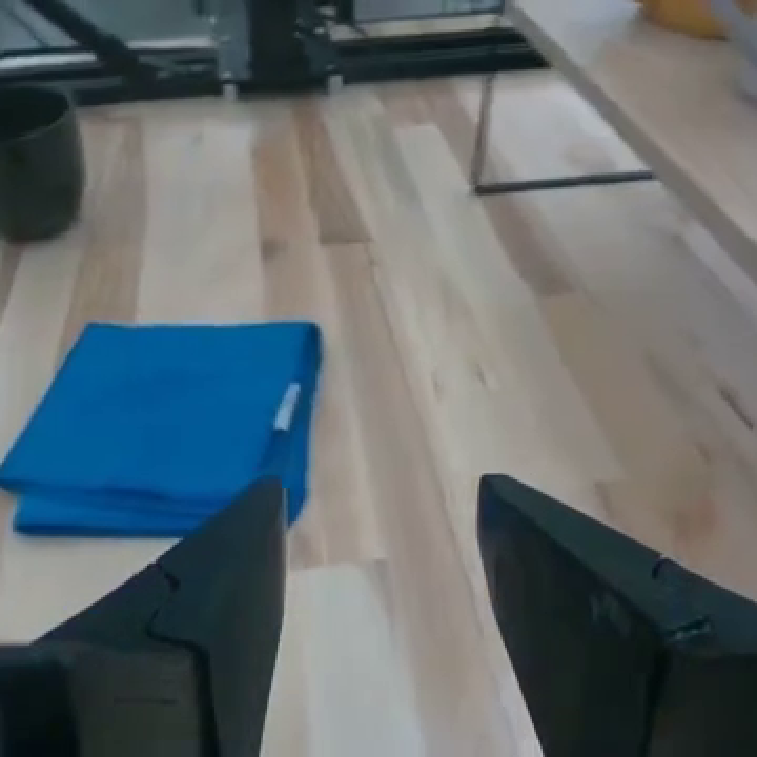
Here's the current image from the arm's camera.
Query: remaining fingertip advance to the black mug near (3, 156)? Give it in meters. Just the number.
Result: 0.385
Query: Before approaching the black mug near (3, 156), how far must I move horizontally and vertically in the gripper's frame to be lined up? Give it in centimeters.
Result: left: 22.3, then up: 3.6
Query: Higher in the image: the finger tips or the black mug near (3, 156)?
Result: the black mug near (3, 156)
